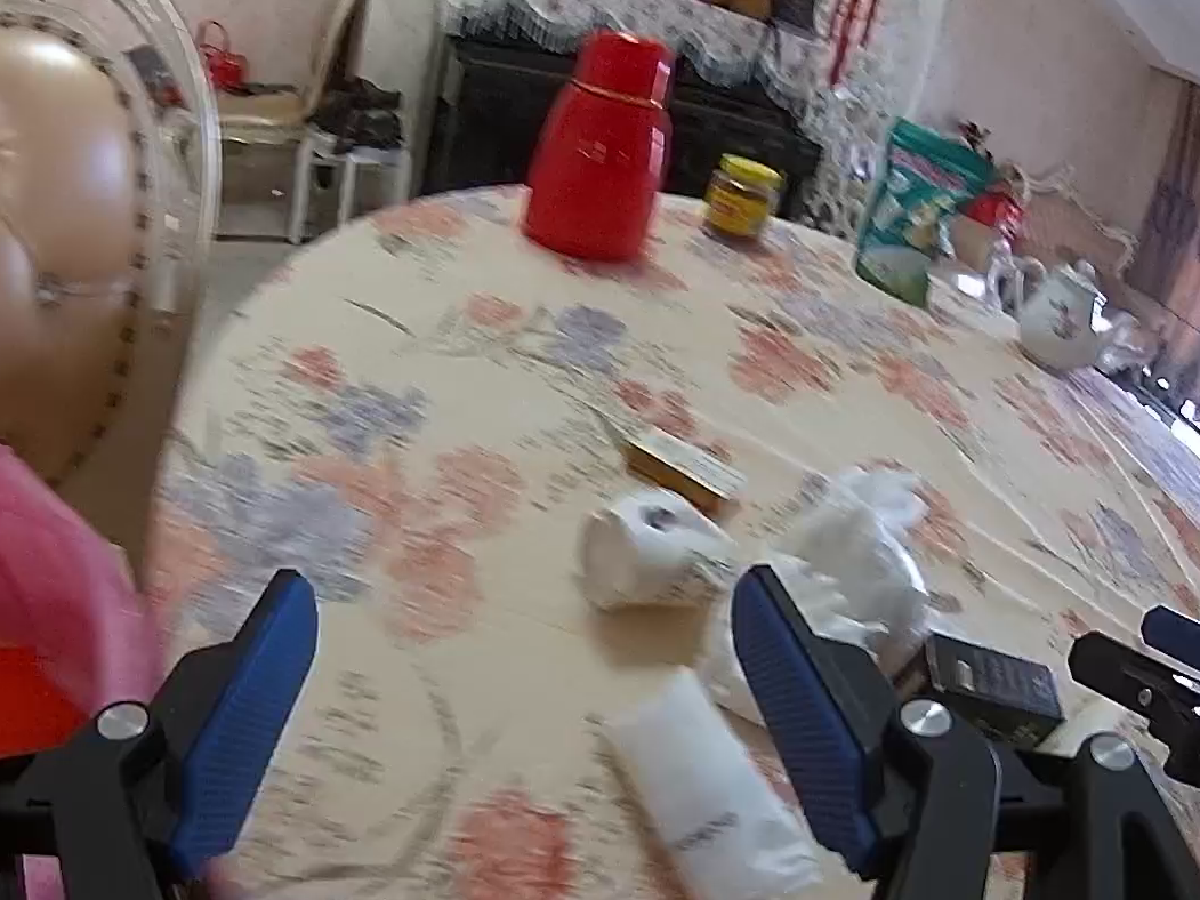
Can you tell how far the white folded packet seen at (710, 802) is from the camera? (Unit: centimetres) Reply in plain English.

From the lens, the white folded packet seen at (710, 802) is about 19.9 cm away.

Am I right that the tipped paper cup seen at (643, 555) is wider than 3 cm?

Yep.

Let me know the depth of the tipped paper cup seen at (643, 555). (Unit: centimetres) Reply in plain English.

Relative to the camera, the tipped paper cup seen at (643, 555) sits at a depth of 28.4 cm.

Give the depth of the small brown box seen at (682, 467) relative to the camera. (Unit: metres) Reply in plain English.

In this image, the depth of the small brown box seen at (682, 467) is roughly 0.399 m.

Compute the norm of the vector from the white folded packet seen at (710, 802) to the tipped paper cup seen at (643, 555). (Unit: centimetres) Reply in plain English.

The white folded packet seen at (710, 802) and the tipped paper cup seen at (643, 555) sit about 11.0 cm from each other.

